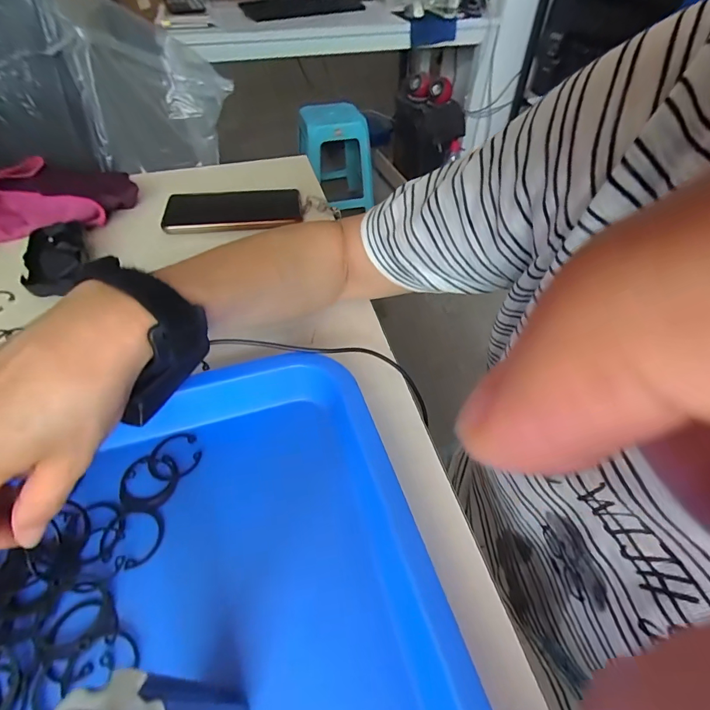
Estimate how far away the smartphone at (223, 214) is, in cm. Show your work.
Opposite edges: (162, 215), (302, 208)
Actual span across the line of sight ≈ 17.4 cm
Span in the image = sqrt((302 - 162)^2 + (215 - 208)^2) = 140 px
Focal length ≈ 390 px
Depth = focal length * actual span / span in the image = 390 * 17.4 / 140 = 48.5 cm
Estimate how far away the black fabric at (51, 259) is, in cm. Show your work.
Opposite edges: (58, 223), (58, 296)
Actual span across the line of sight ≈ 7.7 cm
Span in the image = 296 - 223 = 73 px
Depth = focal length * actual span / span in the image = 390 * 7.7 / 73 = 41.1 cm
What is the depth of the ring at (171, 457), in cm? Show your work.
Opposite edges: (150, 455), (202, 455)
Actual span across the line of sight ≈ 3.7 cm
Span in the image = 202 - 150 = 52 px
Depth = focal length * actual span / span in the image = 390 * 3.7 / 52 = 27.8 cm
